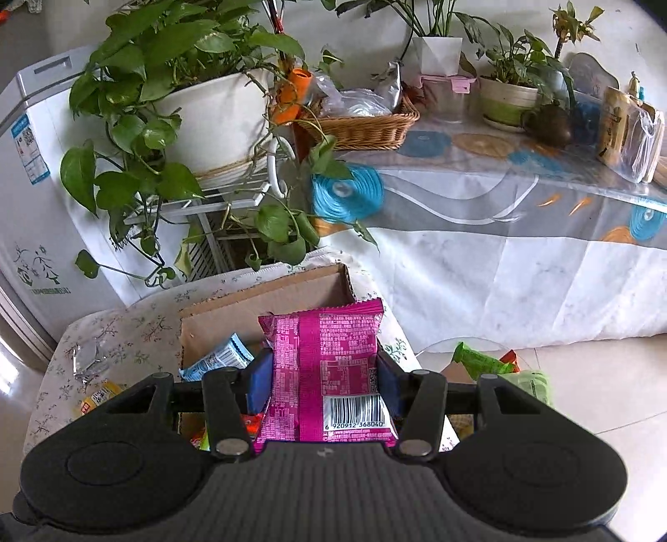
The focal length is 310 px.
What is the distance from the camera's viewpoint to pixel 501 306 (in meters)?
0.54

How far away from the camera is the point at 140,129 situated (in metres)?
0.28

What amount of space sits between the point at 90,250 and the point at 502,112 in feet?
2.63

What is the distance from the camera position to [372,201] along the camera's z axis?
43.1 cm

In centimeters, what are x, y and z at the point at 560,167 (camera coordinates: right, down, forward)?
(39.6, -19.8, 38.1)

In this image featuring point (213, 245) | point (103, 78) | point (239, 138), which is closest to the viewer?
point (103, 78)

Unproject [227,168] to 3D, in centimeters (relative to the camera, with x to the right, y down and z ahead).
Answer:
(-13.2, -15.9, 38.5)

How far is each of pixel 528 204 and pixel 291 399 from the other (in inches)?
17.59

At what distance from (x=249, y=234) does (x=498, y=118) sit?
0.61 m

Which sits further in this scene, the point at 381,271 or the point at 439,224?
the point at 381,271

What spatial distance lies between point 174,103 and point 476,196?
1.376 ft

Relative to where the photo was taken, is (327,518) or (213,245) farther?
(213,245)

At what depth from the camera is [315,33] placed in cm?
52.1

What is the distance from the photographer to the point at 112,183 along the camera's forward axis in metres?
0.29

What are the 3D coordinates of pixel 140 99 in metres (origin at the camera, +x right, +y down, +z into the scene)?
(-0.208, -0.209, 0.257)

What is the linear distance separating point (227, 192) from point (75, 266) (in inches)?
12.79

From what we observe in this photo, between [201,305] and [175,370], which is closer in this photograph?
[201,305]

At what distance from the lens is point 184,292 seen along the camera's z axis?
494 millimetres

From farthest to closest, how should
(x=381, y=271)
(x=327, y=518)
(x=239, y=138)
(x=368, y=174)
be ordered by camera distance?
(x=381, y=271), (x=368, y=174), (x=239, y=138), (x=327, y=518)

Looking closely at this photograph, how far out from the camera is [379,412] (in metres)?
0.12

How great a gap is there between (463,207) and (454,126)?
9.64 inches

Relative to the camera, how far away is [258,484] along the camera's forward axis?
0.05 m

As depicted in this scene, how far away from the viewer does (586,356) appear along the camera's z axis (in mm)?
551
